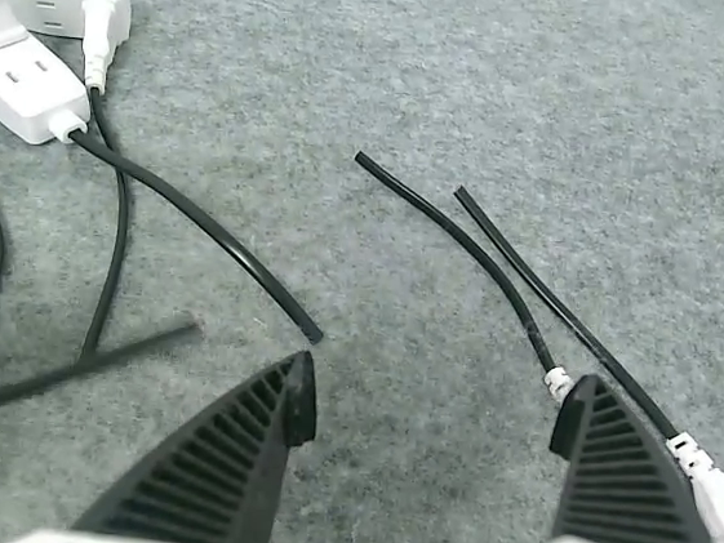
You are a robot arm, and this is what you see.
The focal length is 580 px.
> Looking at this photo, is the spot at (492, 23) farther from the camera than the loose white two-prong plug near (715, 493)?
yes
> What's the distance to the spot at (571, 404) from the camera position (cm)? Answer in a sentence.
The image puts the spot at (571, 404) at a depth of 11.5 cm.
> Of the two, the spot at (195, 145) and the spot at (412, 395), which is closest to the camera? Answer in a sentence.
Comparing the spot at (195, 145) with the spot at (412, 395), the nearer to the camera is the spot at (412, 395).
